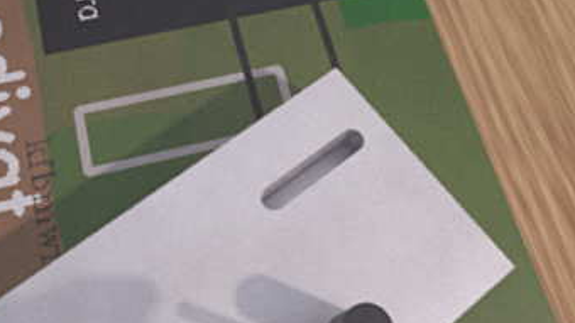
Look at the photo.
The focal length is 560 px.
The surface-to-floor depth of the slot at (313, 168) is 0.6 inches.
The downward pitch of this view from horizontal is 69 deg.
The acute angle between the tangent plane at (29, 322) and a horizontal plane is 0 deg.
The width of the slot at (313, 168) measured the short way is 0.3 inches.
